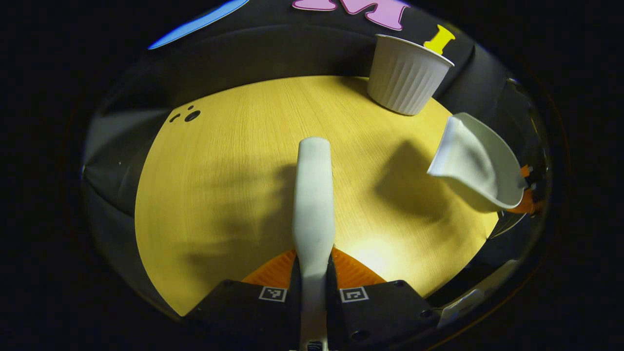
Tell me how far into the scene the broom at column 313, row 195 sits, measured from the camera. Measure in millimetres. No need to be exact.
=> 125
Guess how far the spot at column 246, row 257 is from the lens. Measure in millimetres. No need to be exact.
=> 170
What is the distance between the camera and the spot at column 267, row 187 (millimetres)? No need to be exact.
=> 228
